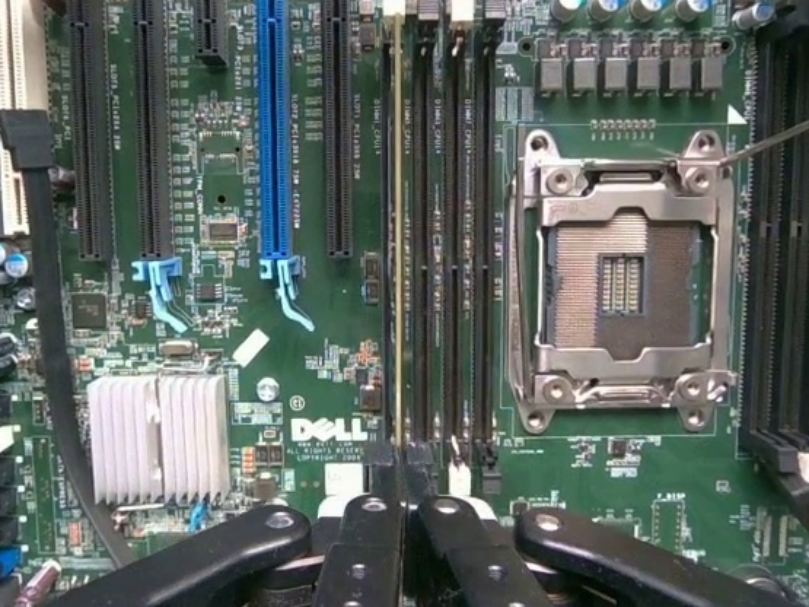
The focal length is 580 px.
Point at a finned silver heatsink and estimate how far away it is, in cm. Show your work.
Location: (159, 435)
Opposite edges: (91, 441), (227, 434)
Span in pixels = √((227 − 91)² + (441 − 434)²) = 136 px
Physical span ≈ 4.5 cm
Distance = focal length × physical span / span in pixels = 580 × 4.5 / 136 = 19.2 cm
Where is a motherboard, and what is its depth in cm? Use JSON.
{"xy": [392, 181], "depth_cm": 19.0}
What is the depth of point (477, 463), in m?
0.195
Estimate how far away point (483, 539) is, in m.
0.095
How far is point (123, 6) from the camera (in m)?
0.190
